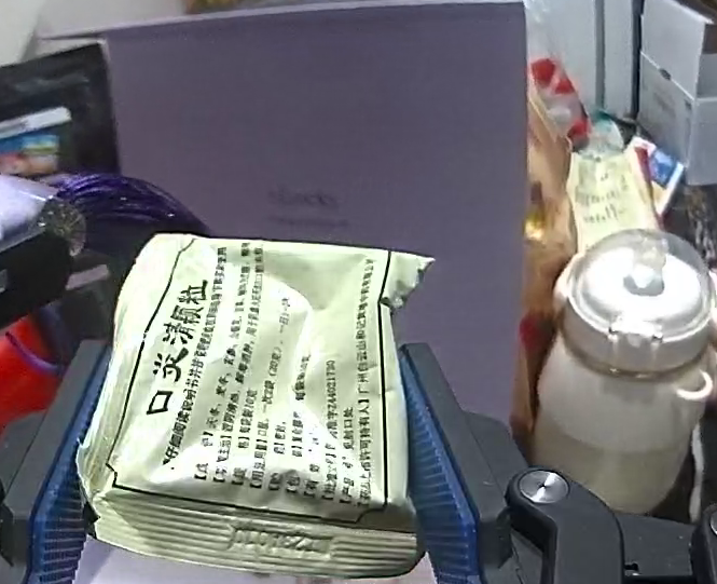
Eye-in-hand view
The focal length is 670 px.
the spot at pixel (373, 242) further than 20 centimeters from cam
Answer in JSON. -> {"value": true}
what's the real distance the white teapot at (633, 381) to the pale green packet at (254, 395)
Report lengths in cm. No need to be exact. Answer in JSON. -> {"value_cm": 25}
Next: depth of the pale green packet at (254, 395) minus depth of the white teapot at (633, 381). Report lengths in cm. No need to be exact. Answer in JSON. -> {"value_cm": -20}
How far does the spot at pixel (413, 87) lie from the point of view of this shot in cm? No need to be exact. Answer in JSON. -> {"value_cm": 29}
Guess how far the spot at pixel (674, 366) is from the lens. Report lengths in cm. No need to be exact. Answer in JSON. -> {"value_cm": 30}
